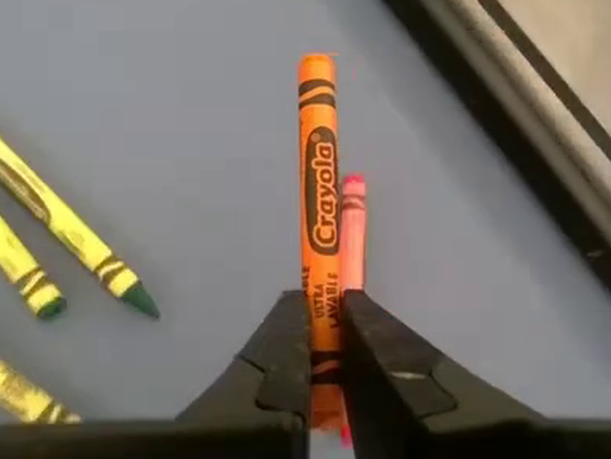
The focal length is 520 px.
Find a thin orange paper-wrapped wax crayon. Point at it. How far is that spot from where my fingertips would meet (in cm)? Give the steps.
Where the fingertips would meet: pixel (326, 327), depth ≈ 10.9 cm
Thin orange paper-wrapped wax crayon: pixel (316, 70), depth ≈ 12.0 cm
Ahead = object depth − fingertip depth = 12.0 − 10.9 = 1.1 cm
Right of the fingertips ≈ -0.1 cm
Down from the fingertips ≈ -5.8 cm
Straight-line distance = √(ahead² + right² + down²) = √(1.1² + (-0.1)² + (-5.8)²) = 5.9 cm
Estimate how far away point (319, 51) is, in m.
0.212
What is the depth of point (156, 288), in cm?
16.5
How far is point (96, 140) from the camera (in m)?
0.174
